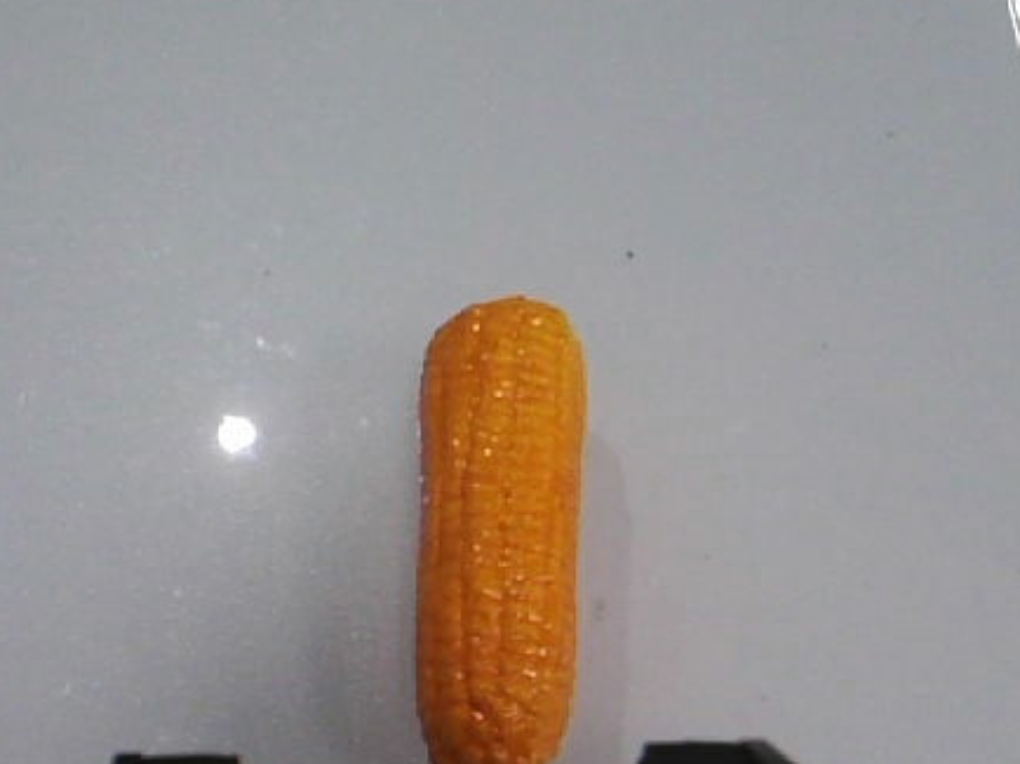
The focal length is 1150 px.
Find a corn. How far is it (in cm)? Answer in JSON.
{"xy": [504, 372], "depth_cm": 27.8}
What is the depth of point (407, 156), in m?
0.38
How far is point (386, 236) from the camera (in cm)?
36.8
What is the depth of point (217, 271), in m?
0.37
